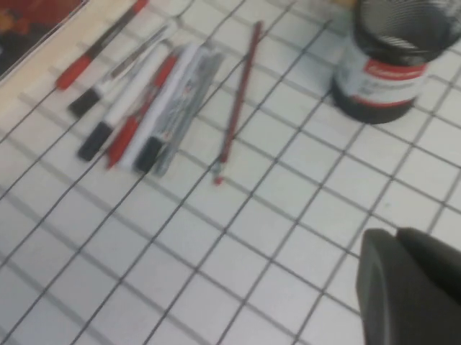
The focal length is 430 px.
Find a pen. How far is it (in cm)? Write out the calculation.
Pixel: (133, 89)
Opposite edges: (82, 159), (159, 53)
Apparent size = sqrt((159 - 82)^2 + (159 - 53)^2) = 131 px
True size ≈ 13.6 cm
Depth = focal length * true size / apparent size = 430 * 13.6 / 131 = 44.6 cm
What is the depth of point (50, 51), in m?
0.448
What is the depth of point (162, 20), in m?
0.488
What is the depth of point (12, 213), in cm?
39.4
